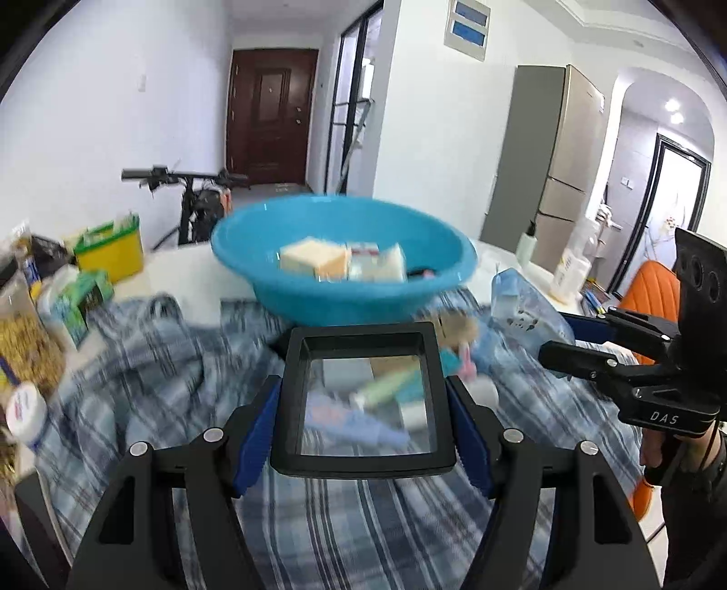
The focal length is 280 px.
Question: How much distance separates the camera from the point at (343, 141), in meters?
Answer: It's about 2.371 meters away.

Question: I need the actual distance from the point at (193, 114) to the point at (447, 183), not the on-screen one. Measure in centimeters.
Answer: That's roughly 202.6 centimeters.

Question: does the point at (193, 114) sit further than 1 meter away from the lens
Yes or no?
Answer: Yes.

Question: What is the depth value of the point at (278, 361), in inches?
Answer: Estimated at 10.4 inches.

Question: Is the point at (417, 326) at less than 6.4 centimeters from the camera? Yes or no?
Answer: No.

